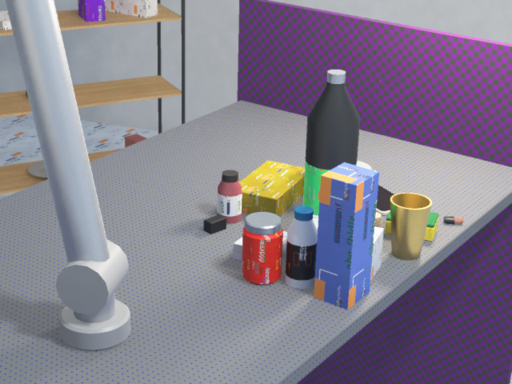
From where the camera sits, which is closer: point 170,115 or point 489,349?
point 489,349

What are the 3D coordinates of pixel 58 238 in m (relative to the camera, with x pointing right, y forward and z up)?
(-0.346, 1.733, -0.080)

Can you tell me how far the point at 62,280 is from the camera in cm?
137.4

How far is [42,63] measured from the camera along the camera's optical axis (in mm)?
1270

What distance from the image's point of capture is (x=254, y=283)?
1594 millimetres

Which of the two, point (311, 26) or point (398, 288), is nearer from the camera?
point (398, 288)

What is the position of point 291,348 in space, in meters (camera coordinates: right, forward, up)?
(0.051, 1.426, -0.225)

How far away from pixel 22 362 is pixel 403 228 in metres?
0.66

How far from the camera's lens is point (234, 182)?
5.853 ft

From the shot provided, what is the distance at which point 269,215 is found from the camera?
1591 mm

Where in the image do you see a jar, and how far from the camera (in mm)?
(262,248), 1563 mm

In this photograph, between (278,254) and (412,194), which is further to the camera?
(412,194)

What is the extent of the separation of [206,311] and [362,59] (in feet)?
3.01

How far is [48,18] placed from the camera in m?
1.26

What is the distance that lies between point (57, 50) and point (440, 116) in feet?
3.62

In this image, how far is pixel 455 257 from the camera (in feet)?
7.39

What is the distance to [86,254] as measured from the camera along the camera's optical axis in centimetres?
136.6

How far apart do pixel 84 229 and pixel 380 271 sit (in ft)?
1.76
